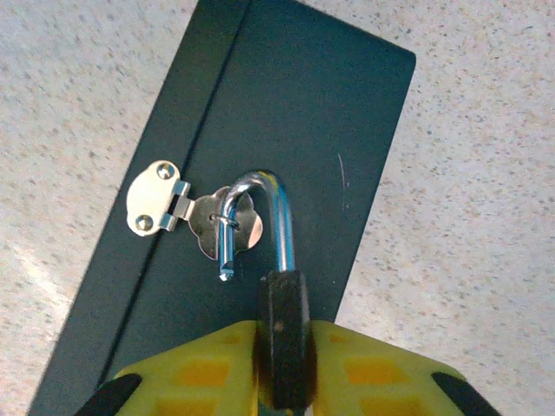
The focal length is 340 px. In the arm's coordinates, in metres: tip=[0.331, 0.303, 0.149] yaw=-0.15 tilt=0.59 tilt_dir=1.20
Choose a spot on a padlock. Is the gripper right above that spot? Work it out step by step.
Padlock: pixel (282, 235)
Spot straight below the gripper: (283, 337)
Gap right in the image ~ -0.001 m
Gap up in the image ~ 0.027 m
Image right, in the arm's axes = (cos(yaw), sin(yaw)) = (cos(-0.15), sin(-0.15)) = (0.989, -0.149)
Image up, in the arm's axes = (-sin(yaw), cos(yaw)) = (0.149, 0.989)
Move = gap right * image right + gap up * image up = -0.001 * (0.989, -0.149) + 0.027 * (0.149, 0.989) = (0.003, 0.027) m
Goal = tip + move = (0.331, 0.303) + (0.003, 0.027) = (0.334, 0.330) m
Length of the move = sqrt(0.003**2 + 0.027**2) = 0.027 m
Lined up (within 0.02 m)? 0.027 >= 0.02, so no
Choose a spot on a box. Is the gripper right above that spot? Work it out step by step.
Box: pixel (321, 96)
Spot straight below the gripper: (283, 337)
Gap right in the image ~ 0.015 m
Gap up in the image ~ 0.074 m
Image right, in the arm's axes = (cos(yaw), sin(yaw)) = (cos(-0.15), sin(-0.15)) = (0.989, -0.149)
Image up, in the arm's axes = (-sin(yaw), cos(yaw)) = (0.149, 0.989)
Move = gap right * image right + gap up * image up = 0.015 * (0.989, -0.149) + 0.074 * (0.149, 0.989) = (0.026, 0.071) m
Goal = tip + move = (0.331, 0.303) + (0.026, 0.071) = (0.357, 0.374) m
Length of the move = sqrt(0.026**2 + 0.071**2) = 0.076 m
Lined up (within 0.02 m)? 0.076 >= 0.02, so no
